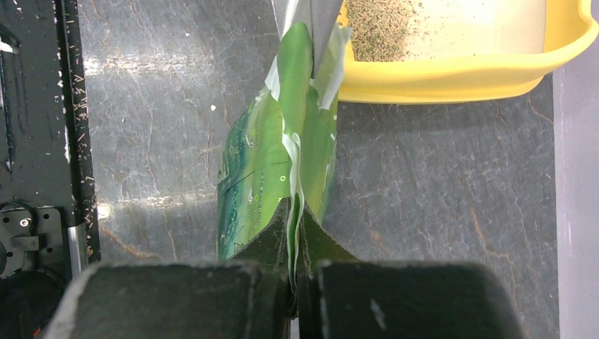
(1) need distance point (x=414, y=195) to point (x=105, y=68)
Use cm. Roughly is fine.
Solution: about 46 centimetres
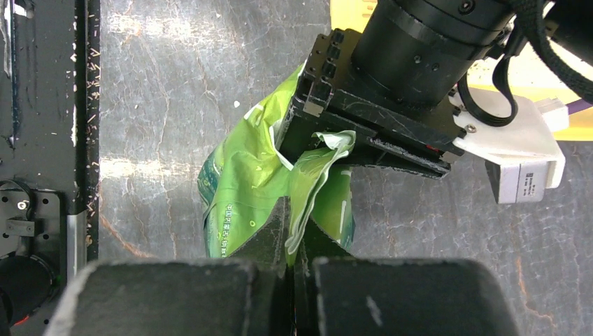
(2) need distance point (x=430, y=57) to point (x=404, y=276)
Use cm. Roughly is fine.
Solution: about 13 centimetres
